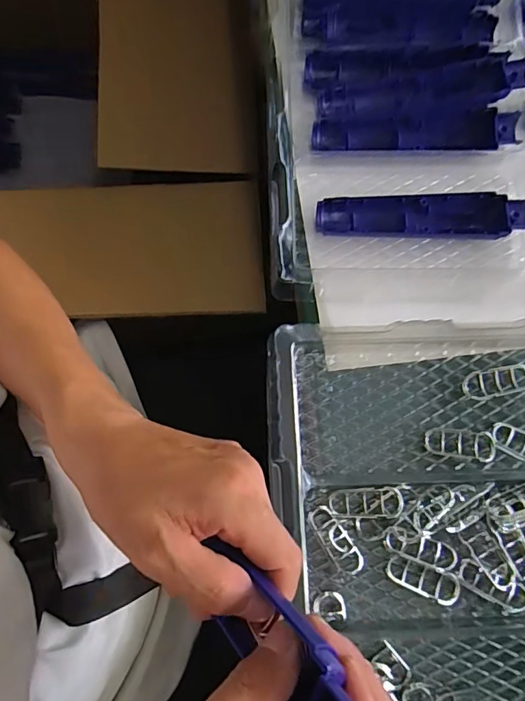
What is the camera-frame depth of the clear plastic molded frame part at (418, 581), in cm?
35.6
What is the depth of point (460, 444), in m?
0.372
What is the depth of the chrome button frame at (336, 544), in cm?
36.0
